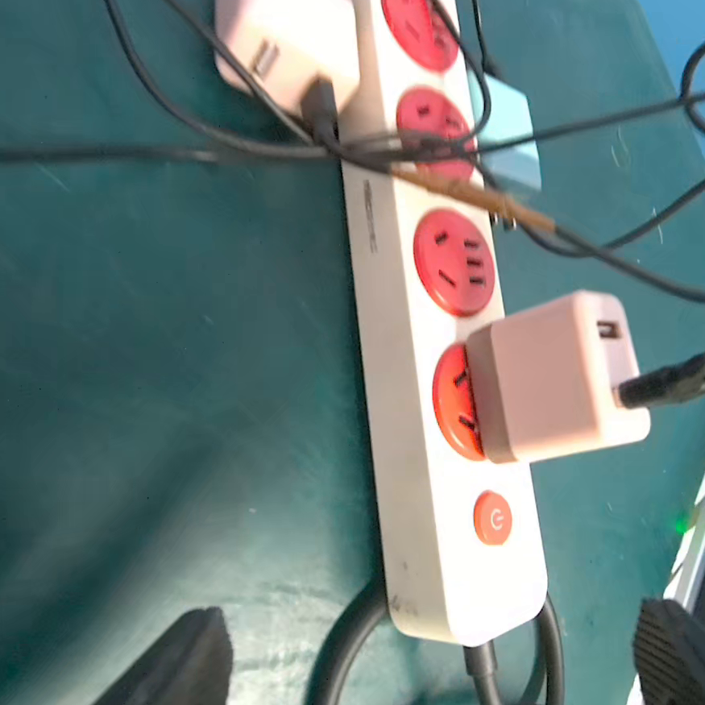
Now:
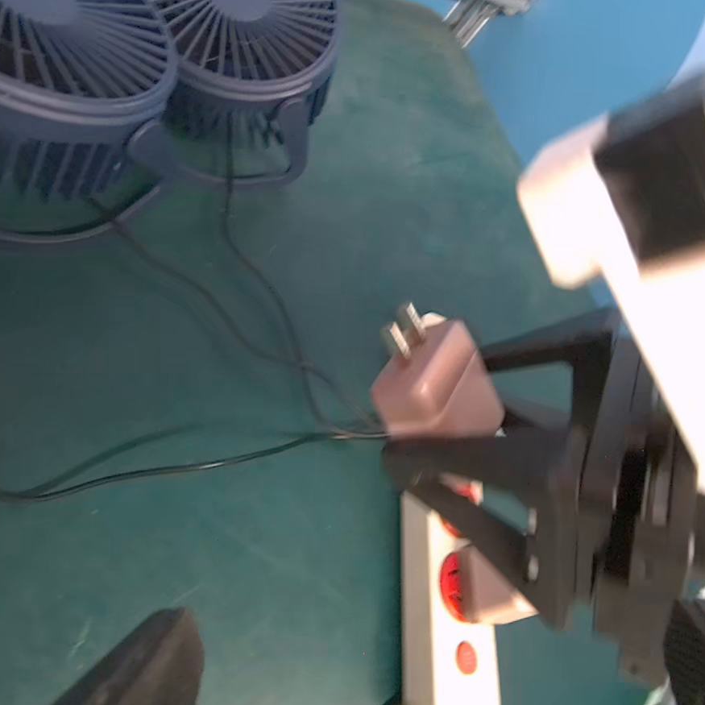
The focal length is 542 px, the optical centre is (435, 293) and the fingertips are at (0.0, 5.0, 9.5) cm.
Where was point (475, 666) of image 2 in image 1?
[508, 530]
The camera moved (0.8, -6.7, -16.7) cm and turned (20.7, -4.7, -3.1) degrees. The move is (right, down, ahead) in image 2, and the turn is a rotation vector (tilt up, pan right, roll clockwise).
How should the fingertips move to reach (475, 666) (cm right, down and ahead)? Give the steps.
Same point in image 1: (508, 530)
Lens distortion: small, but non-square pixels can throw off triangulation
Depth ≈ 30.5 cm
Right of the camera ≈ 2.3 cm
Down from the camera ≈ 19.6 cm
From the fingertips = (right, down, depth) - fingertips = (2.3, 19.6, 30.5) - (0.0, 5.0, 9.5) = (2.3, 14.6, 21.0) cm
Between the fingers? no
